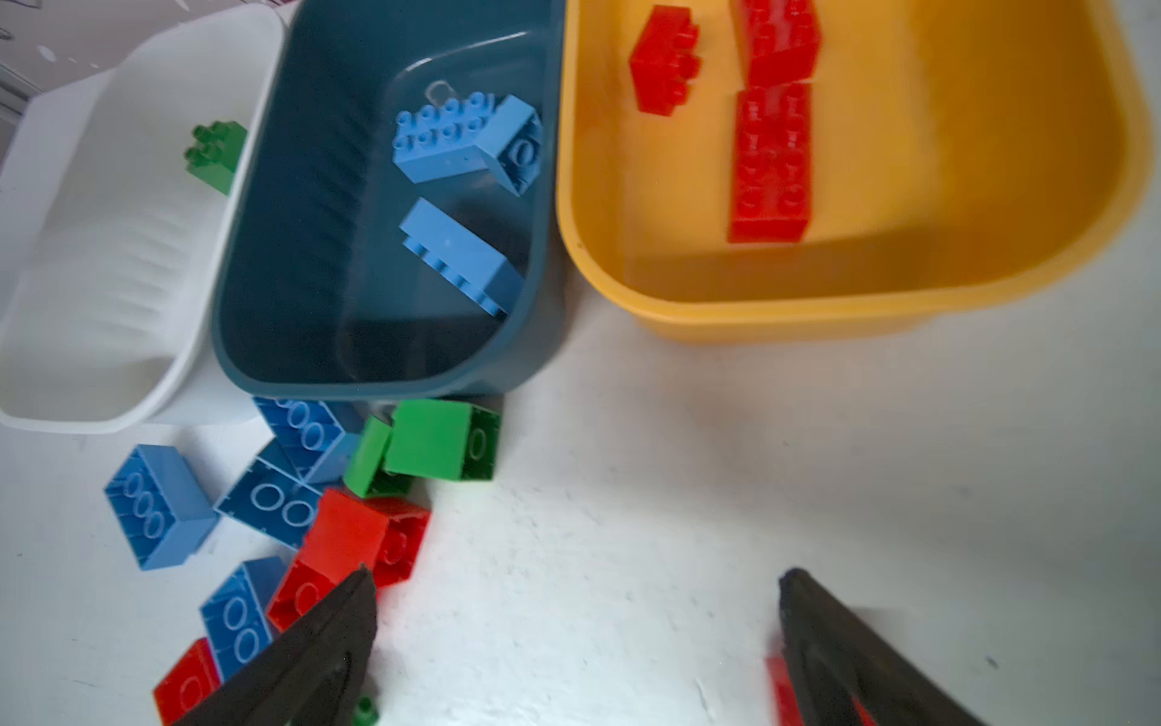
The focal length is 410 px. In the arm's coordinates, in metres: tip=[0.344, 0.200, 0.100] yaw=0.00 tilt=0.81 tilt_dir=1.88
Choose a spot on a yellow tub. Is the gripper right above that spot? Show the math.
Yellow tub: at (985, 149)
Where the gripper would land: (637, 544)
Gap right in the picture ~ 0.143 m
Gap up in the picture ~ 0.134 m
Picture right, in the arm's axes = (cos(yaw), sin(yaw)) = (cos(0.00), sin(0.00)) = (1.000, 0.000)
Picture up, in the arm's axes = (-sin(yaw), cos(yaw)) = (0.000, 1.000)
Move = gap right * picture right + gap up * picture up = 0.143 * (1.000, 0.000) + 0.134 * (0.000, 1.000) = (0.143, 0.134) m
New position = tip + move = (0.344, 0.200) + (0.143, 0.134) = (0.487, 0.334) m
Distance to move = sqrt(0.143**2 + 0.134**2) = 0.196 m
Lined up (within 0.02 m)? 0.196 >= 0.02, so no
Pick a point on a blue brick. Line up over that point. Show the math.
Blue brick: at (167, 518)
Where the gripper would land: (637, 544)
Gap right in the picture ~ -0.256 m
Gap up in the picture ~ 0.008 m
Picture right, in the arm's axes = (cos(yaw), sin(yaw)) = (cos(0.00), sin(0.00)) = (1.000, 0.000)
Picture up, in the arm's axes = (-sin(yaw), cos(yaw)) = (0.000, 1.000)
Move = gap right * picture right + gap up * picture up = -0.256 * (1.000, 0.000) + 0.008 * (0.000, 1.000) = (-0.256, 0.008) m
New position = tip + move = (0.344, 0.200) + (-0.256, 0.008) = (0.088, 0.208) m
Distance to move = sqrt((-0.256)**2 + 0.008**2) = 0.256 m
Lined up already (within 0.02 m)? 0.256 >= 0.02, so no
